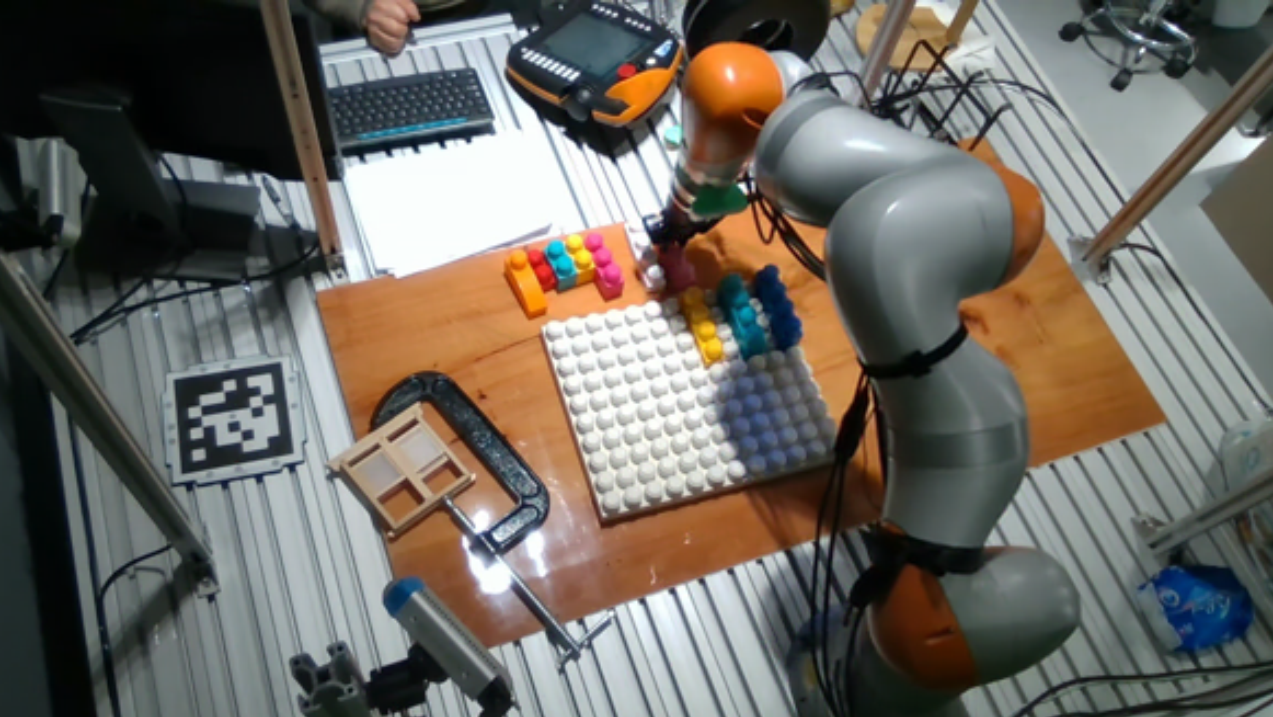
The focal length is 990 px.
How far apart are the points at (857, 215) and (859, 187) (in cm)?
13.2
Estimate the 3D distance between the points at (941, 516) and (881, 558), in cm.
7.6
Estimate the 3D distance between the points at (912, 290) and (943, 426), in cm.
13.6
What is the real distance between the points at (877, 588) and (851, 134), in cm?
46.1
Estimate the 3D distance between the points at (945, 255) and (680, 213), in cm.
60.5
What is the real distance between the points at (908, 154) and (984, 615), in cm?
45.6
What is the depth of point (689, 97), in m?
1.220
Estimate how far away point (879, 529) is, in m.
0.998
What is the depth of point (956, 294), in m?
0.909
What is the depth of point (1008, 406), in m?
0.930
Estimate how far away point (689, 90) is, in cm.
121.6
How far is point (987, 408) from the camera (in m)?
0.922
